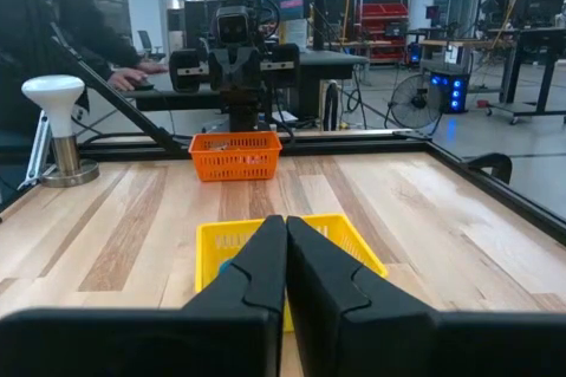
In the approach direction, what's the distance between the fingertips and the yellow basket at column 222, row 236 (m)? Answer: 0.245 metres
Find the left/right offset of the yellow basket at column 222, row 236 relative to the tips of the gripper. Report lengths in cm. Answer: 3.7 centimetres left
